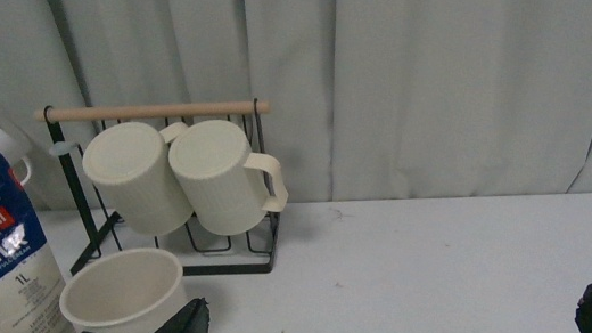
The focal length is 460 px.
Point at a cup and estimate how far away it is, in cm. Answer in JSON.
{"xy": [118, 302], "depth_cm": 41.6}
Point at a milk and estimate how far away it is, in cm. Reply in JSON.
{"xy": [13, 290], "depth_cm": 34.2}
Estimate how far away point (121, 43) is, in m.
0.478
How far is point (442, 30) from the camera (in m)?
0.492
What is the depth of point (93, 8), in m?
0.476
